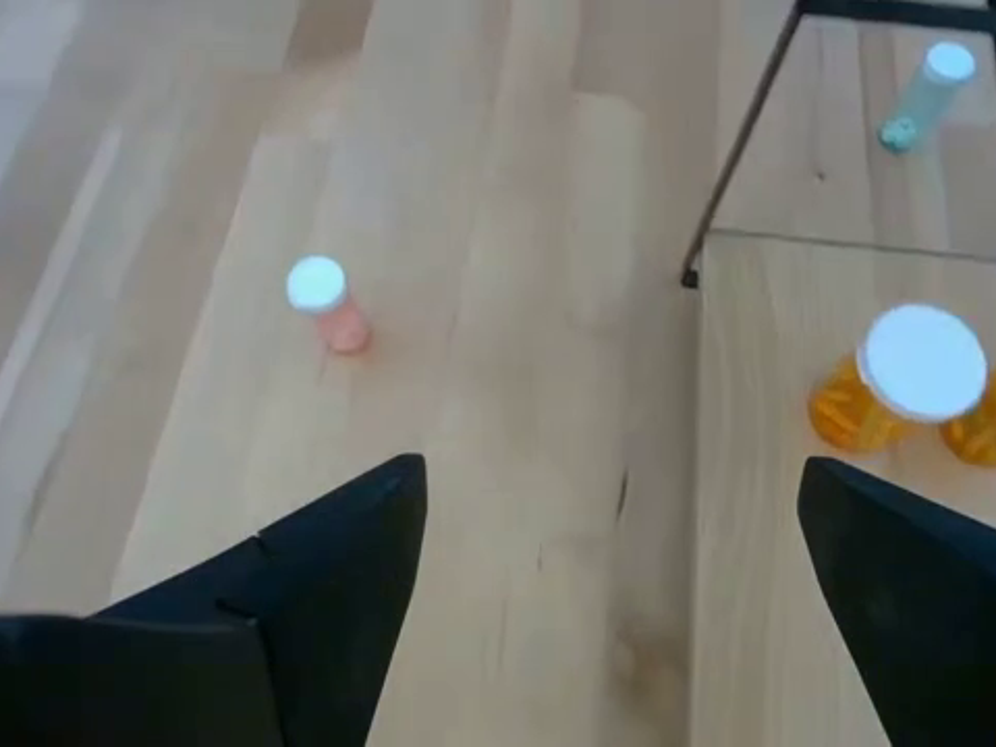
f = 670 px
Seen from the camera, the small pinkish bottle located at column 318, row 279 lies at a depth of 31 cm.
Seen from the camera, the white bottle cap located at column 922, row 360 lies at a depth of 25 cm.
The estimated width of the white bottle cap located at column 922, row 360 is 5 cm.
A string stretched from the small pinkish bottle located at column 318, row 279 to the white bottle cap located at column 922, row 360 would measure 26 cm.
